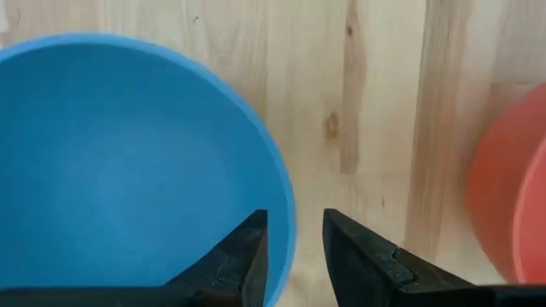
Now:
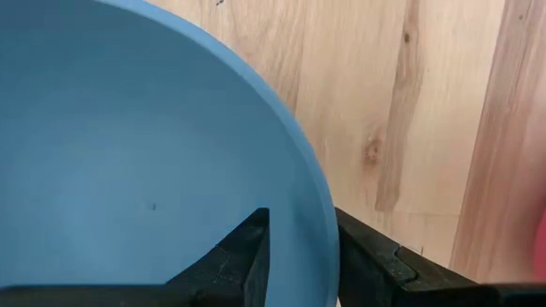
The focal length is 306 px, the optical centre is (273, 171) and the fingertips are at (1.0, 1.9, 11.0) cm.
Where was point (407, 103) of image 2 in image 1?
[356, 84]
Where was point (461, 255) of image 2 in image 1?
[416, 205]
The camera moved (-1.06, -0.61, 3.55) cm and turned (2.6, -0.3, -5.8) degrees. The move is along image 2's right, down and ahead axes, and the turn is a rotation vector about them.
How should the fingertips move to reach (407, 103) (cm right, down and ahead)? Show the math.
Same point in image 1: (356, 84)
Lens distortion: small
Corrected for the turn = (356, 84) rotated by (-2.6, 0.3, 5.8) degrees = (364, 107)
Shift in x = 364 - 407 = -43 px
Pixels from centre = 364 - 273 = 91 px
Depth = (focal length × move right - pixels from centre × move ahead) / shift = (306 × (-1.06) - 91 × 3.55) / (-43) = (-324.36 - 323.05) / (-43) = -647.41 / (-43) = 15.1 cm
Right of the camera = (x - centre x) × depth / focal length = (407 - 273) × 15.1 / 306 = 6.6 cm
Down from the camera = (y - centre y) × depth / focal length = (103 - 171) × 15.1 / 306 = -3.4 cm
From the fingertips = (right, down, depth) - fingertips = (6.6, -3.4, 15.1) - (1.0, 1.9, 11.0) = (5.6, -5.3, 4.1) cm
Would closing now pinch that exact spot? no
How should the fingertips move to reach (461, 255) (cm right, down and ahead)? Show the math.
Same point in image 1: (416, 205)
Lens distortion: small
Corrected for the turn = (416, 205) rotated by (-2.6, 0.3, 5.8) degrees = (414, 234)
Shift in x = 414 - 461 = -47 px
Pixels from centre = 414 - 273 = 141 px
Depth = (focal length × move right - pixels from centre × move ahead) / shift = (306 × (-1.06) - 141 × 3.55) / (-47) = (-324.36 - 500.55) / (-47) = -824.91 / (-47) = 17.6 cm
Right of the camera ≈ 11.0 cm
Down from the camera ≈ 4.9 cm
From the fingertips = (right, down, depth) - fingertips = (11.0, 4.9, 17.6) - (1.0, 1.9, 11.0) = (10.0, 3.0, 6.6) cm
Would closing now pinch that exact spot? no
